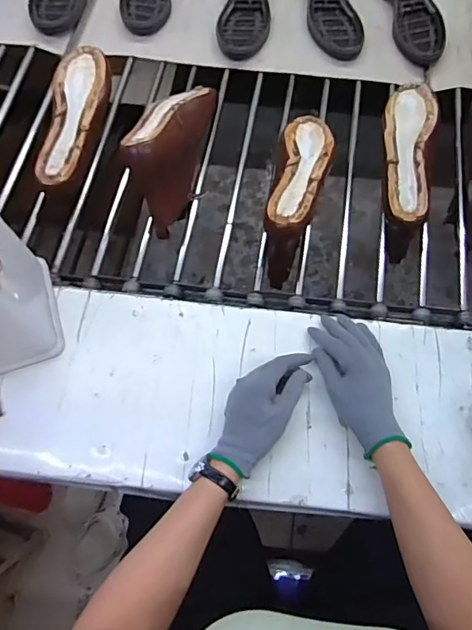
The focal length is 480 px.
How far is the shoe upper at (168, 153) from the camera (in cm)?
70.7
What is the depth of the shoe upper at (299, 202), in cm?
72.2
